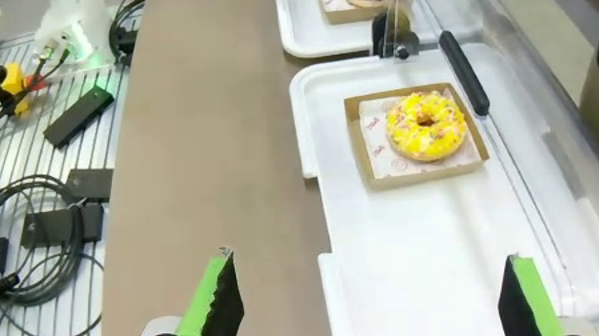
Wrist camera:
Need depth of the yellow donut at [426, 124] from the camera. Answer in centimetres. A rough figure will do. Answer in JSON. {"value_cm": 57}
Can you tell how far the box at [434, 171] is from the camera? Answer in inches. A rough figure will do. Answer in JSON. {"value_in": 21}
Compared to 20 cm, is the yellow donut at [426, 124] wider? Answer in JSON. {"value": false}
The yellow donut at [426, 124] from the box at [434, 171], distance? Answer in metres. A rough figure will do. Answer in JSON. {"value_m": 0.07}
